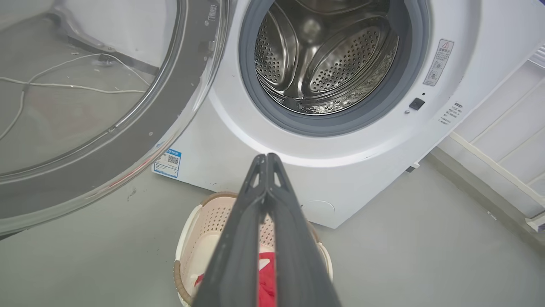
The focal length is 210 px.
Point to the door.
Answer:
[84, 107]

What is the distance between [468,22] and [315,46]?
1.507 ft

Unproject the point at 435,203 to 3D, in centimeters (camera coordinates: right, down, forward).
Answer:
(92.1, 31.1, 113.8)

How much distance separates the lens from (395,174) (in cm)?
52.4

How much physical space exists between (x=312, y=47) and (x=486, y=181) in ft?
5.623

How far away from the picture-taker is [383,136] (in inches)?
18.86

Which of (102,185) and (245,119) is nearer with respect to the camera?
(102,185)

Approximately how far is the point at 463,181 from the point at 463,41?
1.567 metres

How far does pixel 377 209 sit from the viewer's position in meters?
0.909

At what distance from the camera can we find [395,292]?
643 mm

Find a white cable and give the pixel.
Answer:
[66, 86]

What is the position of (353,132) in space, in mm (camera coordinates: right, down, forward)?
(190, -34, 482)

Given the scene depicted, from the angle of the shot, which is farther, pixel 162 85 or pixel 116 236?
pixel 116 236

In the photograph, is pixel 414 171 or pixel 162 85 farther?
pixel 414 171

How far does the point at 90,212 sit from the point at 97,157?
1.172 feet

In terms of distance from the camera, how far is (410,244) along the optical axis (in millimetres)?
828

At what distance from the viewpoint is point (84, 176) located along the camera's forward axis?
0.246 meters

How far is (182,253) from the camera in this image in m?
0.365

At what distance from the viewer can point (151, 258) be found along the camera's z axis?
47.3 centimetres
